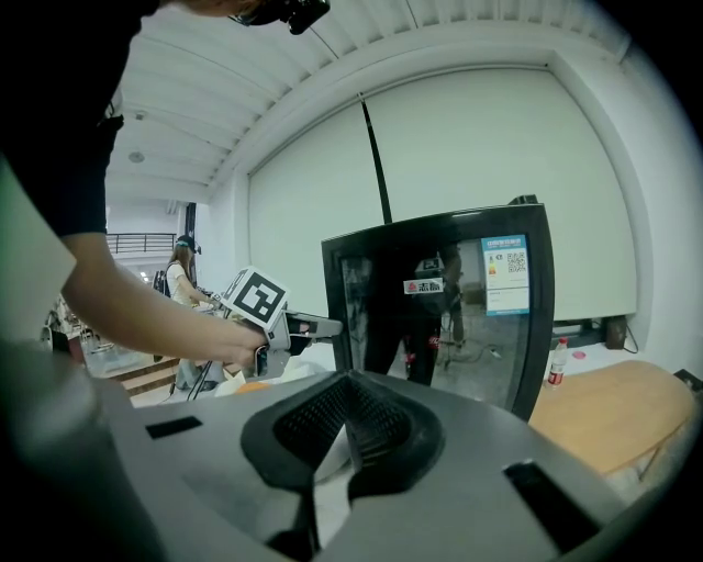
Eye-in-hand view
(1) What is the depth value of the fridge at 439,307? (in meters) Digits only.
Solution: 0.22
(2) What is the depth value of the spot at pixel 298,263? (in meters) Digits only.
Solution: 1.46
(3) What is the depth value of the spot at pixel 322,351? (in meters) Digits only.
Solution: 1.34
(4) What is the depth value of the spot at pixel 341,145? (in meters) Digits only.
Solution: 1.11
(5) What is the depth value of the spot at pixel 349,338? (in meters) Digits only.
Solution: 0.31
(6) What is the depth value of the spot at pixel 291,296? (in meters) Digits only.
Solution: 1.56
